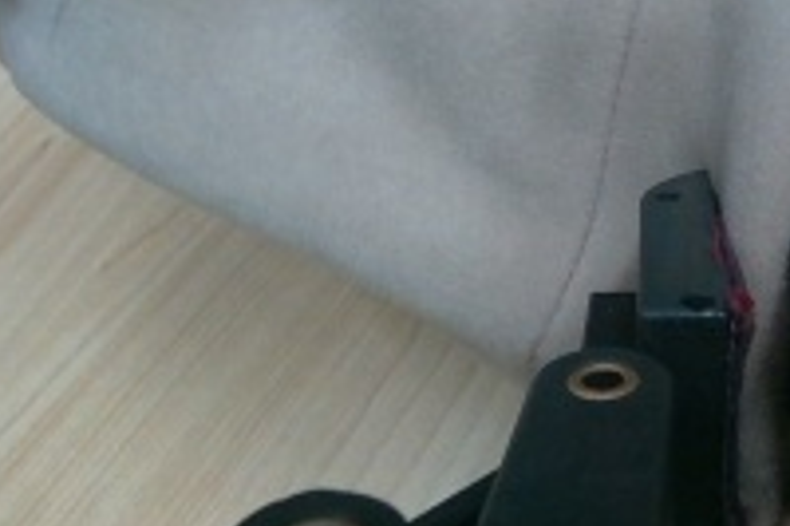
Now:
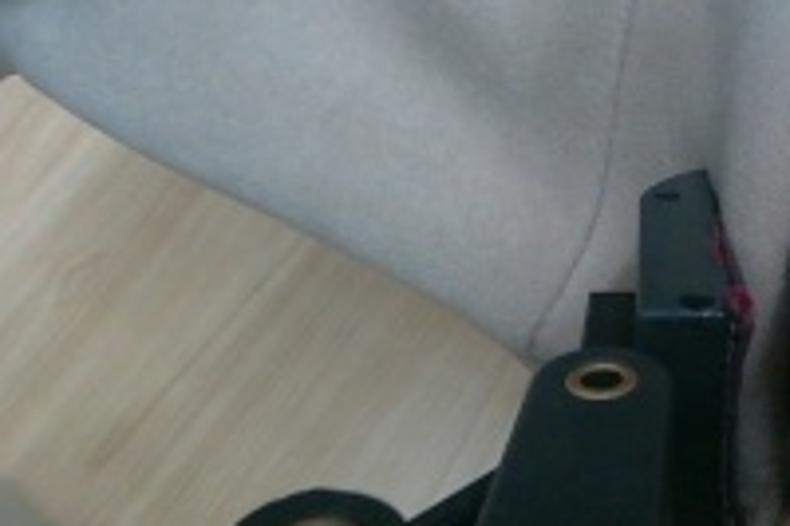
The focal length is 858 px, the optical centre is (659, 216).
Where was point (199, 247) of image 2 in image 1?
out of view
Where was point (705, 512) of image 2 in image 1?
on the gripper
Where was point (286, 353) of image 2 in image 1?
out of view
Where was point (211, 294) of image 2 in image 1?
out of view
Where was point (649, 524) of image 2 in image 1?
on the gripper
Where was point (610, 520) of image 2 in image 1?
on the gripper
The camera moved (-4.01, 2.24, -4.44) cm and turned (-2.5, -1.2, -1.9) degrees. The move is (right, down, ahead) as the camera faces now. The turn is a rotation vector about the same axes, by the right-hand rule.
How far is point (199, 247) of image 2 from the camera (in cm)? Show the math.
In image 1: out of view, so can't triangulate
Depth: about 27.7 cm
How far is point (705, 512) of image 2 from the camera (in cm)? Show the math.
In image 1: it moves with the camera, so can't triangulate
Depth: about 8.2 cm
